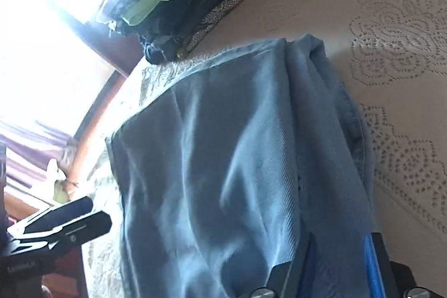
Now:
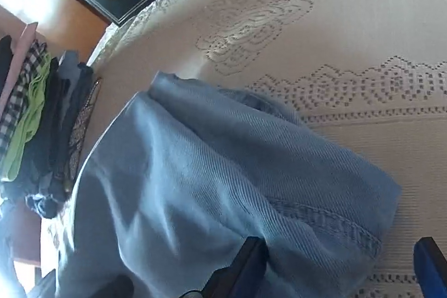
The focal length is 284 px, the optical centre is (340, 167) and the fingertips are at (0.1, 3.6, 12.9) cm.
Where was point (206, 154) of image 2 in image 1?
[288, 164]
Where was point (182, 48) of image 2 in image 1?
[338, 16]
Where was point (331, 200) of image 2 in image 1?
[338, 264]
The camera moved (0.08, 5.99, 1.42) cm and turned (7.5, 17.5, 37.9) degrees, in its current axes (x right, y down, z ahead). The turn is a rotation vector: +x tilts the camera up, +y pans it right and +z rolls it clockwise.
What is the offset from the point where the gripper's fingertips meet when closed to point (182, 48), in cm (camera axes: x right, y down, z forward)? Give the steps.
In image 1: (338, 16)
Lens distortion: too large to triangulate
Depth ≈ 24.2 cm
Right of the camera ≈ -16.4 cm
Down from the camera ≈ -12.4 cm
Offset = (right, down, depth) − fingertips = (-16.4, -12.4, 24.2) − (0.1, 3.6, 12.9) = (-16.5, -16.0, 11.3) cm
Would the fingertips close on that exact spot? no
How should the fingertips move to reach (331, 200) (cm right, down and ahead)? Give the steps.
In image 1: (338, 264)
Lens distortion: small
With the camera's turn undone = (338, 264) rotated by (-7.5, -17.5, -37.9) degrees = (331, 315)
Disparity in y = 315 − 200 = 115 px
Pixels from centre = 315 − 167 = 148 px
Depth = (focal length × move down − pixels from centre × move ahead) ÷ disparity = (284 × 5.99 − 148 × 1.42) ÷ 115 = (1701.16 − 210.16) ÷ 115 = 1491 ÷ 115 = 13.0 cm
Right of the camera = (x − centre x) × depth ÷ focal length = (331 − 340) × 13.0 ÷ 284 = -0.4 cm
Down from the camera = (y − centre y) × depth ÷ focal length = (200 − 167) × 13.0 ÷ 284 = 1.5 cm
Offset = (right, down, depth) − fingertips = (-0.4, 1.5, 13.0) − (0.1, 3.6, 12.9) = (-0.5, -2.1, 0.1) cm
Would the fingertips close on that exact spot? no
